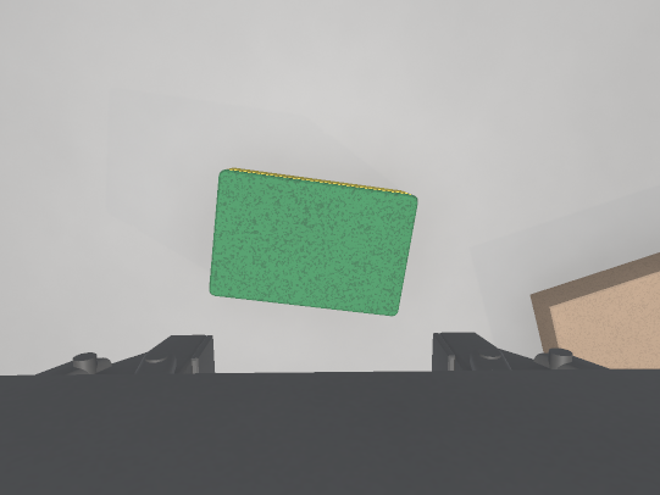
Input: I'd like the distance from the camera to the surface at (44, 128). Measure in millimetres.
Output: 236 mm.
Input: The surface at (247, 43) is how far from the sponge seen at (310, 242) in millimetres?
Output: 108 mm.
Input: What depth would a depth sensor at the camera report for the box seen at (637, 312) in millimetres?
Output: 252 mm.
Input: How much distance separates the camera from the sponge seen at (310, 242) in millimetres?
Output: 226 mm.
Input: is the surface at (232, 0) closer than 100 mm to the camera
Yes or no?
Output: No.
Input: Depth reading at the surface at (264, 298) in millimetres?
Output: 231 mm.
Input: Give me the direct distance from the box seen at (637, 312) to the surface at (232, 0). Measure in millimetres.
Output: 272 mm.
